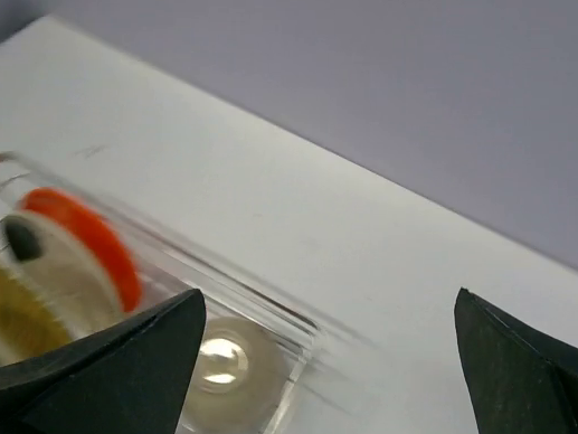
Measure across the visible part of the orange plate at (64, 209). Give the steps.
True size: about 13.3 cm
Edges: (37, 189), (141, 292)
Size in the image = sqrt((141 - 37)^2 + (292 - 189)^2) = 146 px
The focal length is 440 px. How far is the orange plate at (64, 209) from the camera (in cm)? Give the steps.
Distance from the camera = focal length * true size / size in the image = 440 * 13.3 / 146 = 40.1 cm
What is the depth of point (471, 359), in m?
0.13
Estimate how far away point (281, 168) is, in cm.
62.2
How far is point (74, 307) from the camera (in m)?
0.41
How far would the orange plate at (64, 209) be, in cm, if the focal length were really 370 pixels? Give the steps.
Distance from the camera = focal length * true size / size in the image = 370 * 13.3 / 146 = 33.7 cm
